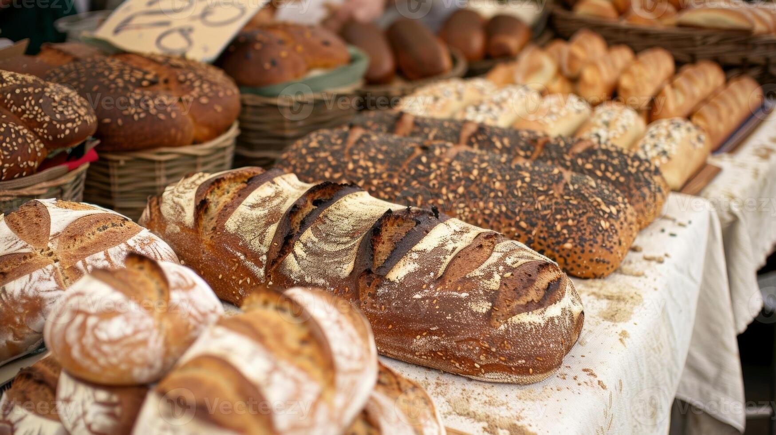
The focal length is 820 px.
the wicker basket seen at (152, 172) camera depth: 36 inches
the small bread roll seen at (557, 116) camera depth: 44 inches
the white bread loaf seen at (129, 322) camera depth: 21 inches
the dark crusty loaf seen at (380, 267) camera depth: 27 inches
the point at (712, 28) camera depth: 55 inches
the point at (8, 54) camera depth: 36 inches
